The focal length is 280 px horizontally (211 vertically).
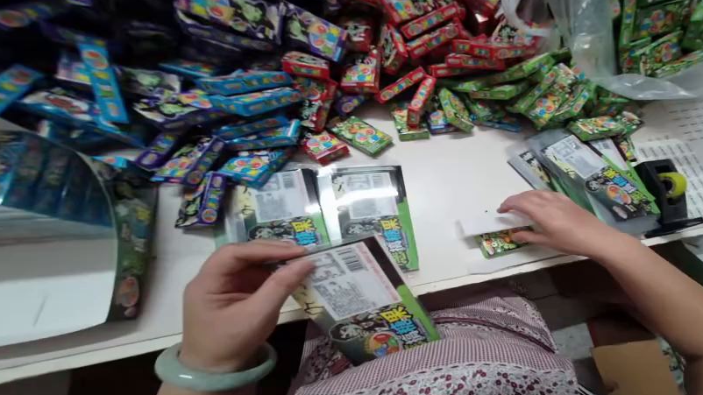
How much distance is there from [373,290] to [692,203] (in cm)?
54.4

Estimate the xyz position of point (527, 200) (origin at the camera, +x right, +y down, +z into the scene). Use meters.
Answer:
(0.183, -0.001, 0.273)

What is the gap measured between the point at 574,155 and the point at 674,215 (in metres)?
0.199

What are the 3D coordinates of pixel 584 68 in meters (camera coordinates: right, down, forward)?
(0.296, -0.239, 0.325)

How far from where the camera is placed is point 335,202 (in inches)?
16.26

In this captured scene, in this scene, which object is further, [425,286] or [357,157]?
[357,157]

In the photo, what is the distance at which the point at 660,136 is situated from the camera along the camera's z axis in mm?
382

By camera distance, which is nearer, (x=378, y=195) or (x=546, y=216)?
(x=546, y=216)

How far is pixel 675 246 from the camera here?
31.7 cm

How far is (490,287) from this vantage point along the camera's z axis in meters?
0.404

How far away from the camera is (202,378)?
0.760 feet

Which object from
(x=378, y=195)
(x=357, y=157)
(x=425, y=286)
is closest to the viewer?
(x=425, y=286)

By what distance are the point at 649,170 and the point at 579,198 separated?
12.4cm

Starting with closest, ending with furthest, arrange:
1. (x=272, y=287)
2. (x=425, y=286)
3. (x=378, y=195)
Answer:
(x=272, y=287)
(x=425, y=286)
(x=378, y=195)

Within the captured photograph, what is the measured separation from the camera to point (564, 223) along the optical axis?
23.7cm

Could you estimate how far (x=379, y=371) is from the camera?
0.217m

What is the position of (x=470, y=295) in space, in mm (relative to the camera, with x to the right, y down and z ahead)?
(170, 200, 395)

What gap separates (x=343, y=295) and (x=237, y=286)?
72mm

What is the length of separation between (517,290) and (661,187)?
33.0 centimetres

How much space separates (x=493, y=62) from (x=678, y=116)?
44.7cm

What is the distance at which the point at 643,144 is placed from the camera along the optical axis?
0.374 metres

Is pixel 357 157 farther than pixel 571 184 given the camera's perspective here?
Yes

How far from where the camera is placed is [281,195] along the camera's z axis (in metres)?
0.428
